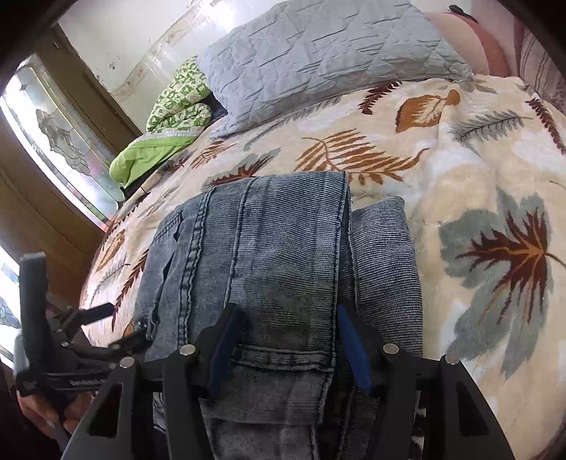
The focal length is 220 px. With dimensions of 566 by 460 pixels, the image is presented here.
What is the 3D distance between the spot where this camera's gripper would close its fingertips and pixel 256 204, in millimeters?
71

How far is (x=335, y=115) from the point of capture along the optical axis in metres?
0.314

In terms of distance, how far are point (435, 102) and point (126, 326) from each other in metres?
0.588

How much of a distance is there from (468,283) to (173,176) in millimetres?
639

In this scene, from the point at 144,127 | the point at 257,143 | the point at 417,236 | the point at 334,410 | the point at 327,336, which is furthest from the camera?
the point at 144,127

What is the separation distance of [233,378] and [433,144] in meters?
0.267

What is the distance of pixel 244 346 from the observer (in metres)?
0.107

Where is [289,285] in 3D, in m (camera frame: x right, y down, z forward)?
(0.002, 0.020, 0.122)

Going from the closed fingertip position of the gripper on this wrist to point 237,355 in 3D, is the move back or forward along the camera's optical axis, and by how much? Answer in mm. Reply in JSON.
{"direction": "back", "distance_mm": 24}

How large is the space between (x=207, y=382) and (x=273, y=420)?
0.155 feet

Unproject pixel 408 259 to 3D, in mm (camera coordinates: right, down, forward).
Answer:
(71, 6, 113)

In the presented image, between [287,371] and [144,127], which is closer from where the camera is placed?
[287,371]

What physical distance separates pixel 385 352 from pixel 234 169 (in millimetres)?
349

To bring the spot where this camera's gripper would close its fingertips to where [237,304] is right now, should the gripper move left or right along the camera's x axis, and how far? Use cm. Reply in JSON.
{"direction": "left", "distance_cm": 2.9}

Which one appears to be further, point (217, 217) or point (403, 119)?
point (403, 119)

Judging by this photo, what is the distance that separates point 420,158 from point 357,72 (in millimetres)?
295

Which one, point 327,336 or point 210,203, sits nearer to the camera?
point 327,336

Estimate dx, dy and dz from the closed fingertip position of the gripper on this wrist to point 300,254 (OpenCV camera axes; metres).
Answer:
(0.007, -0.033, 0.002)

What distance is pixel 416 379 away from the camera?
59 millimetres

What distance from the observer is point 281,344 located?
0.106m

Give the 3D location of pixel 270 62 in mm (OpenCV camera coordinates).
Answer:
(-38, -426, 359)

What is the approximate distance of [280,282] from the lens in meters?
0.123

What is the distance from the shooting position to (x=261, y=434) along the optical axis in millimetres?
79

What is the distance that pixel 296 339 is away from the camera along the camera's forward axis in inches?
4.15

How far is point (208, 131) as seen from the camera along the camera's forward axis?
57.2 cm

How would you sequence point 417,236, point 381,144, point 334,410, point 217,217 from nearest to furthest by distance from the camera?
point 334,410, point 417,236, point 217,217, point 381,144

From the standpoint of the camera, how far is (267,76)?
1.202 feet
